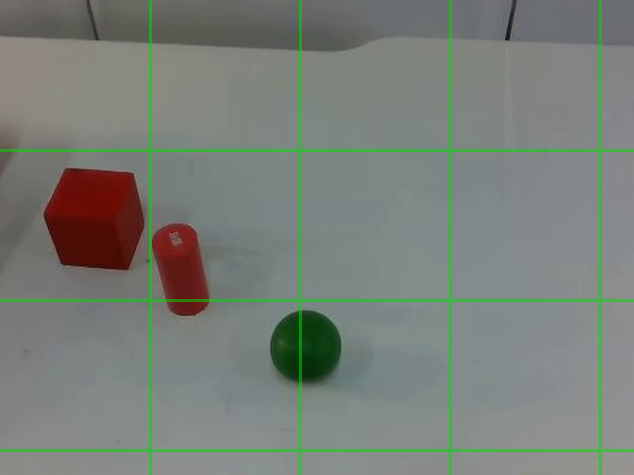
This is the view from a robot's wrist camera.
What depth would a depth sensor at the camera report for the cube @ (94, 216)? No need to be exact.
20 in
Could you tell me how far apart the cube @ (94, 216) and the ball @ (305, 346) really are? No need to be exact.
7 in
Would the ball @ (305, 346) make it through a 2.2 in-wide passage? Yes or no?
yes
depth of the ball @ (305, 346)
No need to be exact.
17 in
